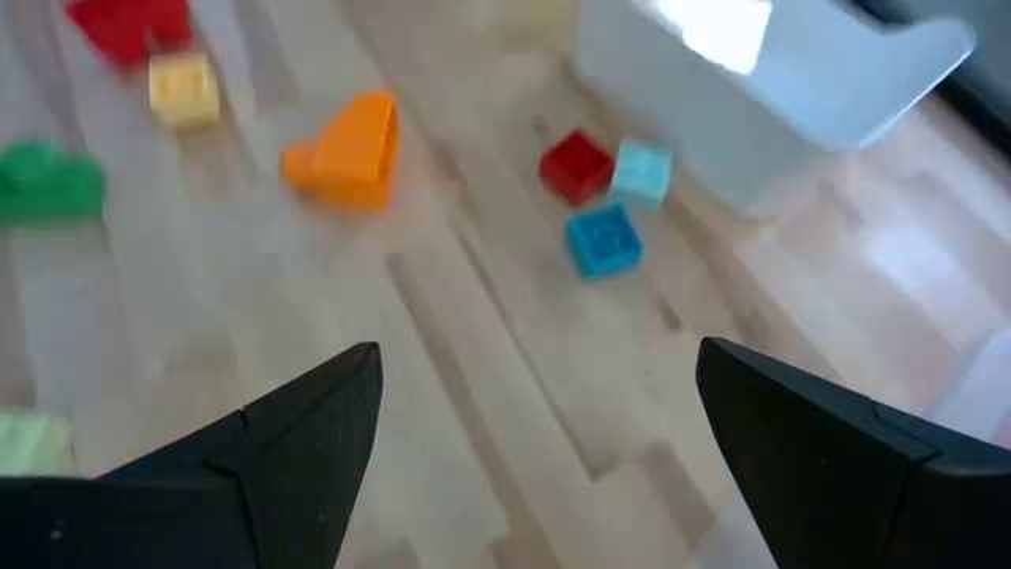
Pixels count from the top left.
Find the distance between the red block near column 577, row 165 and the camera. Measure in centimeters.
29.7 centimeters
Teleop here, how wide is the red block near column 577, row 165 so I can set the jaws? Measure in centimeters.
3.6 centimeters
Looking at the picture, what's the actual width of the die near column 184, row 94? Measure in centimeters.
3.7 centimeters
will need to grip the light blue block near column 640, row 182, how wide is it
Measure in centimeters.
3.2 centimeters
So how far away from us is the light blue block near column 640, row 182 in this picture? Measure in centimeters.
29.7 centimeters
